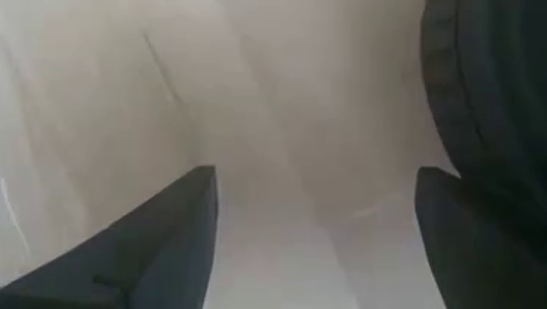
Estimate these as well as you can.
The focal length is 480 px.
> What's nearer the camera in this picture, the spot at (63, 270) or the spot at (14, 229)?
The spot at (63, 270).
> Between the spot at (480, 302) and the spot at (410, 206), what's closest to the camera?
The spot at (480, 302).
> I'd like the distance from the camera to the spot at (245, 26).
0.12 m.
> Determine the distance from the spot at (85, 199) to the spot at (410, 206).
0.09 m.
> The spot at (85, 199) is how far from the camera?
0.13 m.
